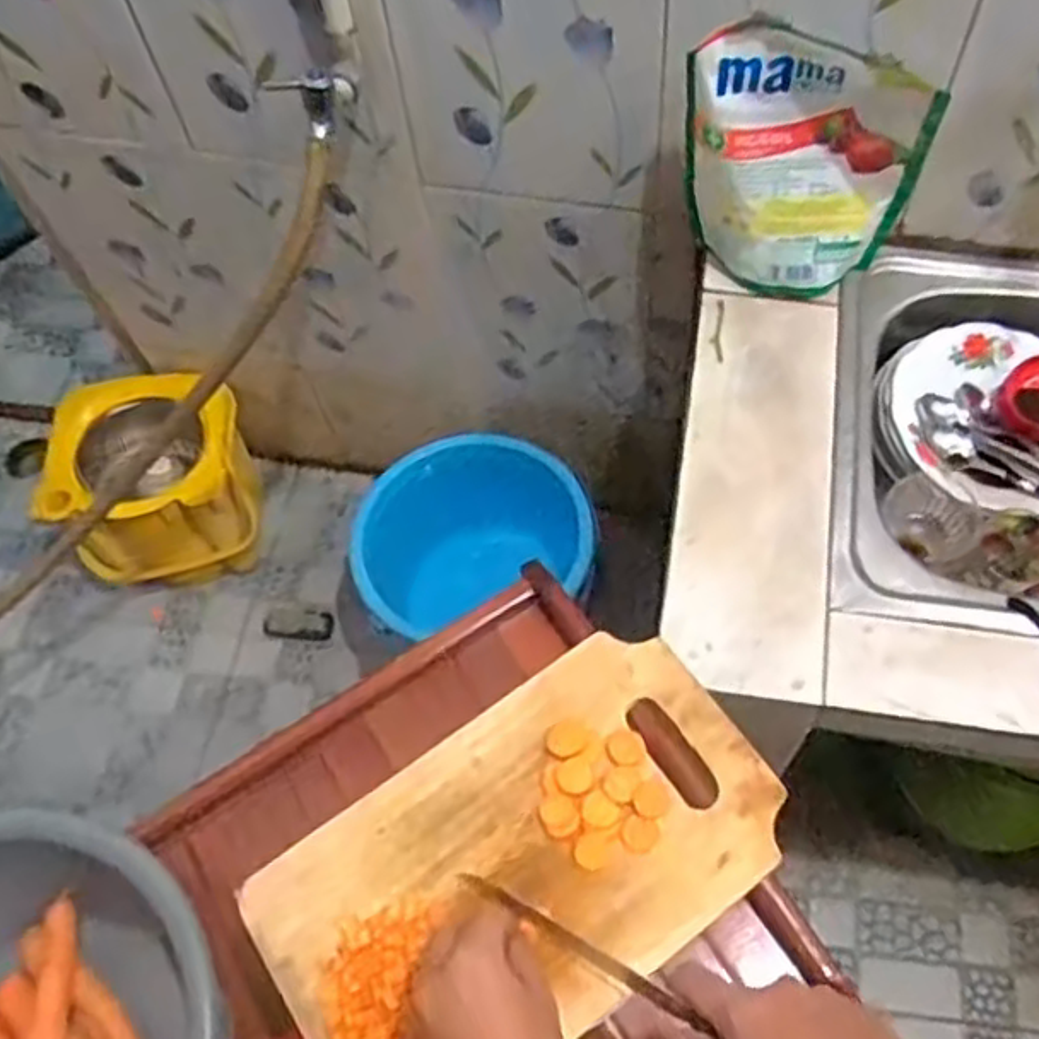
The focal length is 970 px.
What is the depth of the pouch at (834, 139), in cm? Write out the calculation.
Edge pixels: (774, 17), (774, 297)
Actual span: about 24.2 cm
Span in the image = 297 - 17 = 280 px
Depth = focal length * actual span / span in the image = 970 * 24.2 / 280 = 83.8 cm
